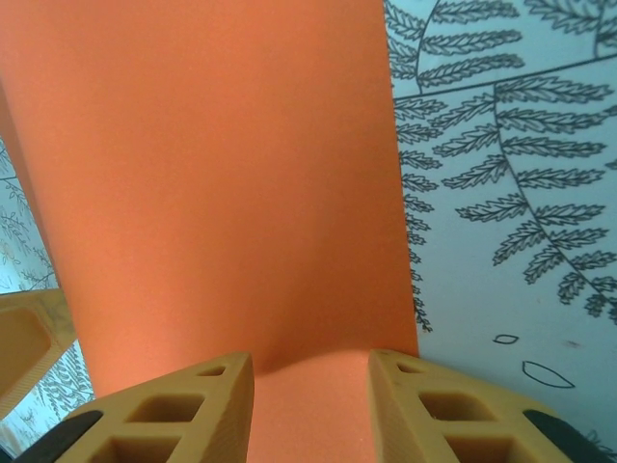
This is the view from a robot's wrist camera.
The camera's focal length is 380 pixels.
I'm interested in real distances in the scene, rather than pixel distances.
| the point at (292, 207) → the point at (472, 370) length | 5 cm |
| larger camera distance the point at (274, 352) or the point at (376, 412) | the point at (274, 352) |
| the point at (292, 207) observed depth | 9 cm |
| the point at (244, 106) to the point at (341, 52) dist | 3 cm |
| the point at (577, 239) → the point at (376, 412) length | 6 cm |
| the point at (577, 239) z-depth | 6 cm |
